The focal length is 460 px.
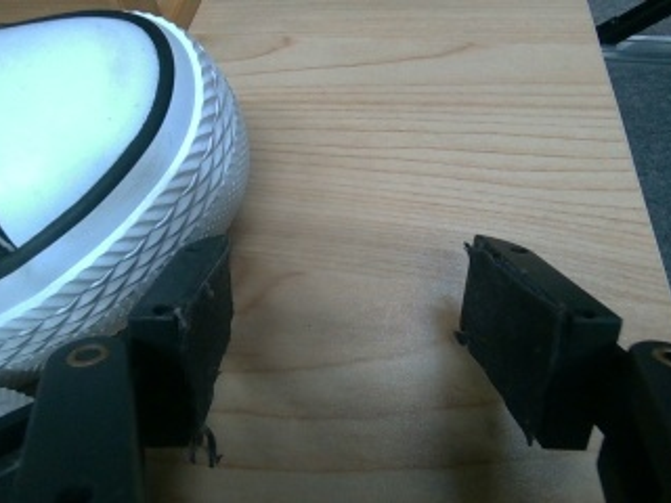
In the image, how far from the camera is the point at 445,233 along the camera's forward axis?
124mm

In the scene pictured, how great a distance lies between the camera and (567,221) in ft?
0.411

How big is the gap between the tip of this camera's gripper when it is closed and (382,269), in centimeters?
1.3

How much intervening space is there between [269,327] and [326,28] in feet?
0.393

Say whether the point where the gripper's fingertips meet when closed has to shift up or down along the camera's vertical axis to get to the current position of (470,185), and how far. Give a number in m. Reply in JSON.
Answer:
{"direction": "up", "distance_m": 0.025}

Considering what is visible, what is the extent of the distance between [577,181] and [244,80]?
0.110 meters

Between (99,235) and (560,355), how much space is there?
80 mm

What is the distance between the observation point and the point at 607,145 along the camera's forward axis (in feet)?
0.456

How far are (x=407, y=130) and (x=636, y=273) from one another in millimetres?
72

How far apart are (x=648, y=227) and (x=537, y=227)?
0.028m

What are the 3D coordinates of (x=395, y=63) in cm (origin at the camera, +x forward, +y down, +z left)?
(15.9, -6.5, -2.0)

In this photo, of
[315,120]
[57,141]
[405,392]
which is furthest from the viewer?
[315,120]

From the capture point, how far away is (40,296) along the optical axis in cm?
7.9

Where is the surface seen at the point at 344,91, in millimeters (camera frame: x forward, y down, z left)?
(153, -54, -3)

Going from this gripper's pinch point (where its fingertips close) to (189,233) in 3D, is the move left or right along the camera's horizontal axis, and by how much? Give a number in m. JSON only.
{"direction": "left", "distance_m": 0.029}

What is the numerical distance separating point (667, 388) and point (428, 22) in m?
0.151

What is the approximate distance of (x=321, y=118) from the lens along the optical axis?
14.6cm

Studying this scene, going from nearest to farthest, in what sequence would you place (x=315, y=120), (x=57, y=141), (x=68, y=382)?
(x=68, y=382) < (x=57, y=141) < (x=315, y=120)

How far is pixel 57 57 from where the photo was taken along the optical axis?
0.088 meters

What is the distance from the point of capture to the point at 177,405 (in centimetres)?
6.7

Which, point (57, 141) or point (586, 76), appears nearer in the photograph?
point (57, 141)

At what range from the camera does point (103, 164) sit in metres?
0.081

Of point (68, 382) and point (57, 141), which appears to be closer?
point (68, 382)

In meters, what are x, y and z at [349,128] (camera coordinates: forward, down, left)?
(0.144, -0.039, -0.004)

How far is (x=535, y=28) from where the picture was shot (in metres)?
0.168

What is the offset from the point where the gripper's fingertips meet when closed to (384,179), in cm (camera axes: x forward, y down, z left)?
(2.0, -2.7, -1.3)

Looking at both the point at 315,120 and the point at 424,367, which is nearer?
the point at 424,367
